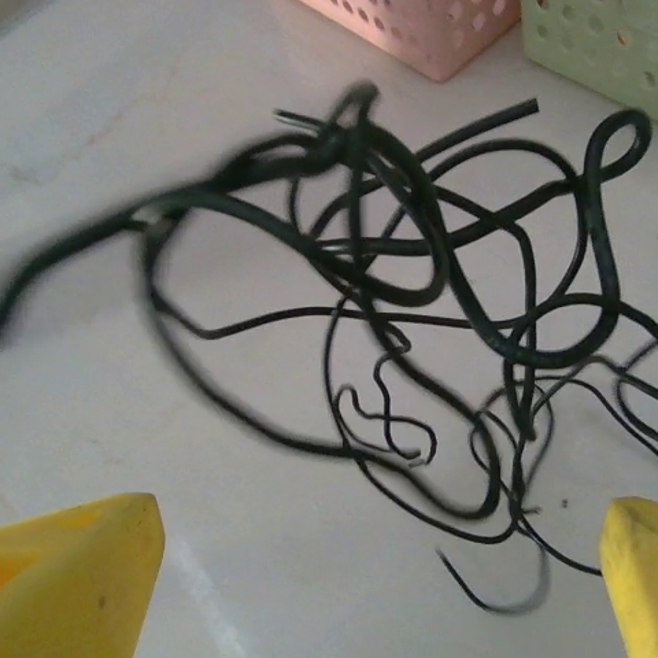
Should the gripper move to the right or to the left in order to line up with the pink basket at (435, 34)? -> right
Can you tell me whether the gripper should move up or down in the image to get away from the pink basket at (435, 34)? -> down
